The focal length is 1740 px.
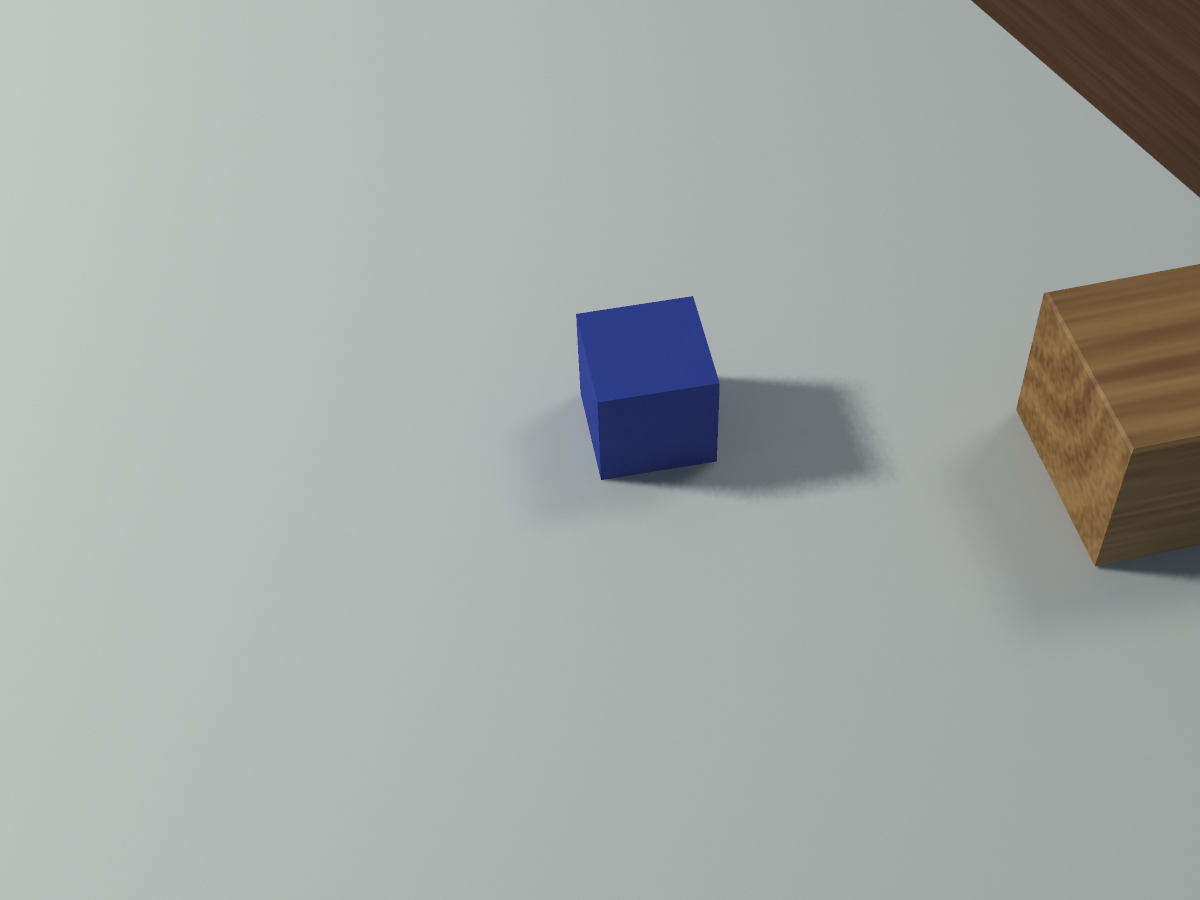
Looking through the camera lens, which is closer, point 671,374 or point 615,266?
point 671,374

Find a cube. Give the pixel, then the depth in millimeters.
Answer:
[648, 387], 284 millimeters

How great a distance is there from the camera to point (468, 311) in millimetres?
325

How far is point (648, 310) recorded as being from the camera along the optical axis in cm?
29.5

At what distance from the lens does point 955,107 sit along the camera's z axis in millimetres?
358

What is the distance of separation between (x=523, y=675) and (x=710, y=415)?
0.054 metres

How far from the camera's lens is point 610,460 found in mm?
294

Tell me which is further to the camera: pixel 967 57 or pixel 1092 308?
pixel 967 57

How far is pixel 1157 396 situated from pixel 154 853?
16.6 centimetres

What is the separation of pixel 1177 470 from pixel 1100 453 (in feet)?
0.039

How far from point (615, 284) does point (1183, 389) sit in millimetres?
108

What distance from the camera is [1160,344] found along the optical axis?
0.899 ft

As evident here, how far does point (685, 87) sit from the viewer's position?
364 millimetres

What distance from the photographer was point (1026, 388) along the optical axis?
29.8 cm

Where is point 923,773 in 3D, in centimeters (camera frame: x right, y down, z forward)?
(4.8, 4.8, 26.1)

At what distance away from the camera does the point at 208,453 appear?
30.4 cm

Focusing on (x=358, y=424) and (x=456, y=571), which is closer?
(x=456, y=571)

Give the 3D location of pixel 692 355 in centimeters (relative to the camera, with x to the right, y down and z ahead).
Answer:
(1.5, -1.6, 28.8)
